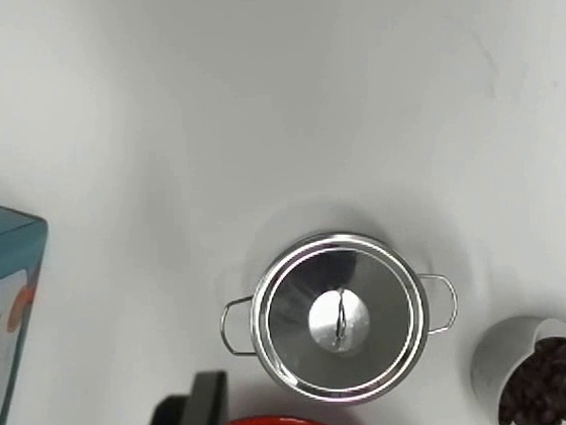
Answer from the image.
> Could you tell me the width of the lid at x=297, y=328, in cm? Just the number.
9.6
> how far away is the lid at x=297, y=328 from the camera in this shot
Measure in cm. Just the number.
42.7
